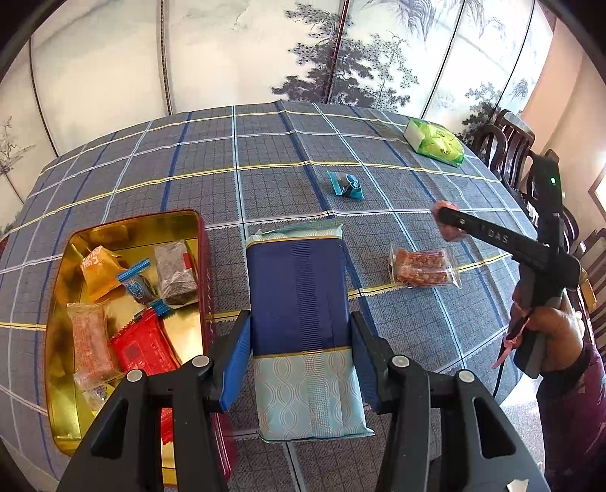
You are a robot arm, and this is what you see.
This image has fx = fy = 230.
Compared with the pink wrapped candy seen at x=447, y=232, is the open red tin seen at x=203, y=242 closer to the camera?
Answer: Yep
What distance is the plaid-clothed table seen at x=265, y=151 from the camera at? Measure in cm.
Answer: 35.5 cm
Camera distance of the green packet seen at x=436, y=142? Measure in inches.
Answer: 15.9 in
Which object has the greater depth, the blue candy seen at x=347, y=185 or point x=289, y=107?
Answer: Point x=289, y=107
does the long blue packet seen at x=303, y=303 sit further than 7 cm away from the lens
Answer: Yep
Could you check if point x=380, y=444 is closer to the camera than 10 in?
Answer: Yep
